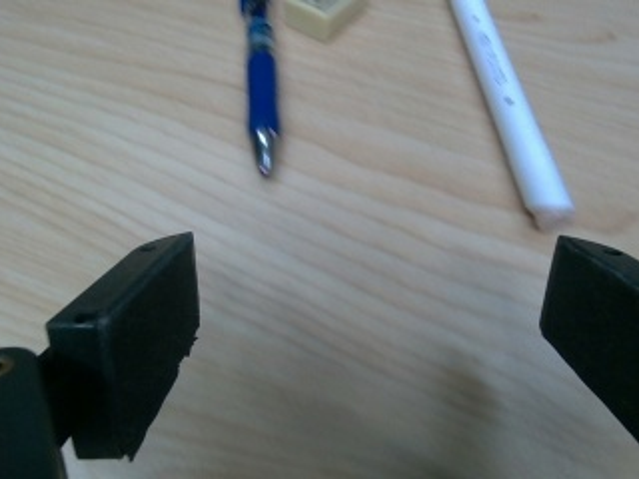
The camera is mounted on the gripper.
Operator: Point to a white pen. If it isn't there, say 'missing'.
Robot: <508, 110>
Operator: the depth at the spot at pixel <138, 208>? (in metres) Round it. Answer in a sentence.
Robot: In camera coordinates, the spot at pixel <138, 208> has a depth of 0.14 metres.
Operator: I'd like to know the distance between the spot at pixel <570, 182> and the spot at pixel <236, 230>. (in metres) Round it. Answer in a sentence.
Robot: The actual distance between the spot at pixel <570, 182> and the spot at pixel <236, 230> is close to 0.11 metres.
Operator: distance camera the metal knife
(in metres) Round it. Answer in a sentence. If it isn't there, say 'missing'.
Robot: missing
